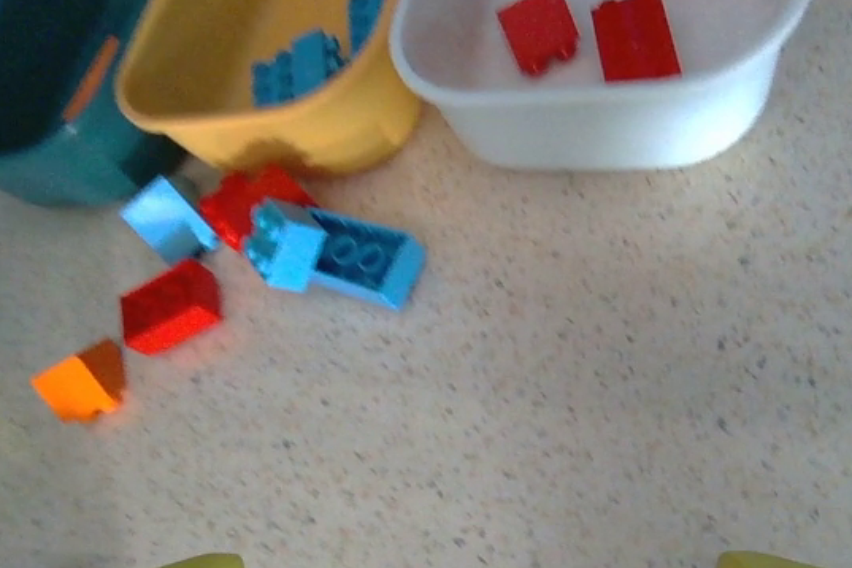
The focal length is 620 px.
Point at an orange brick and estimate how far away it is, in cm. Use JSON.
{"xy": [80, 387], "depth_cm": 31.9}
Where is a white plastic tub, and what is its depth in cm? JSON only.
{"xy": [559, 121], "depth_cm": 24.1}
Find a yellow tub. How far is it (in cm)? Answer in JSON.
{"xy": [214, 21], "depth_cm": 37.5}
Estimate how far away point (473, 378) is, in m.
0.270
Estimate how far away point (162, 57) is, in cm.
34.4
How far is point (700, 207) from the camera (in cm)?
26.3
